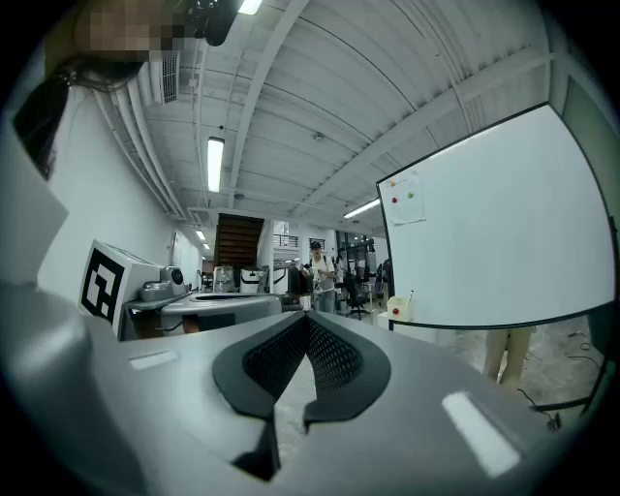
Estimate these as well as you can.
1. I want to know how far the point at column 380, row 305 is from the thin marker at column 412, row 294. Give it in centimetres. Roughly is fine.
403
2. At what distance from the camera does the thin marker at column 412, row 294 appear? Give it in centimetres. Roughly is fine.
58
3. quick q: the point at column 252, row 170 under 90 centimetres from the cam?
no
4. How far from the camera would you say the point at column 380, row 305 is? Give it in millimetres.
3926
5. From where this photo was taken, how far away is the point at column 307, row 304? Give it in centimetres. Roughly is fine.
340
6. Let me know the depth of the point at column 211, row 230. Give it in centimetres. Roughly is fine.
374
